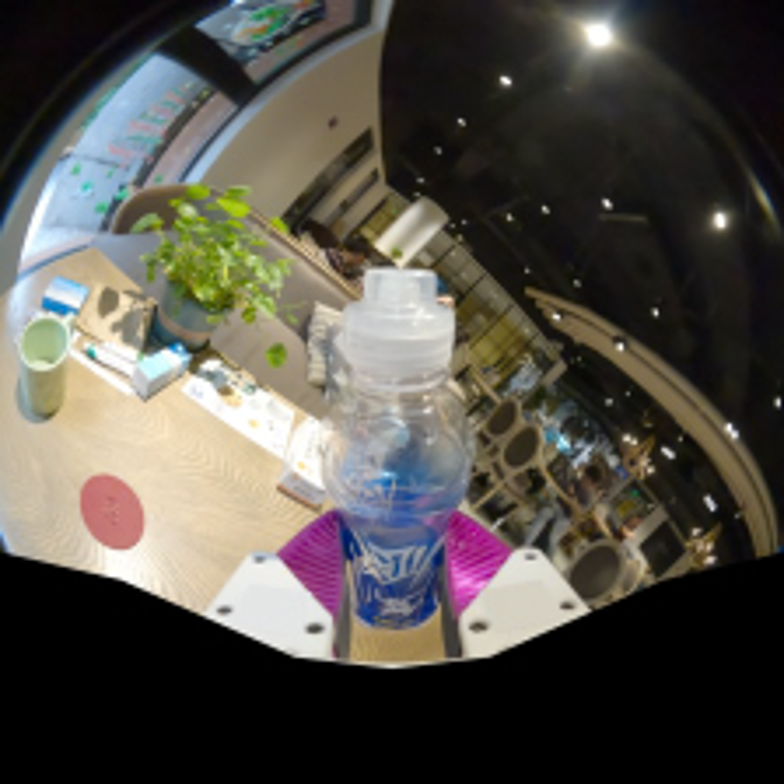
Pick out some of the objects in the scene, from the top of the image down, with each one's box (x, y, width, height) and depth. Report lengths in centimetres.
- green potted plant: [130, 182, 160, 168], 38.1 cm
- white lamp shade: [374, 196, 74, 70], 470.5 cm
- blue and white box: [133, 343, 59, 56], 33.9 cm
- round chair: [476, 424, 66, 84], 260.5 cm
- round chair: [564, 539, 70, 67], 138.6 cm

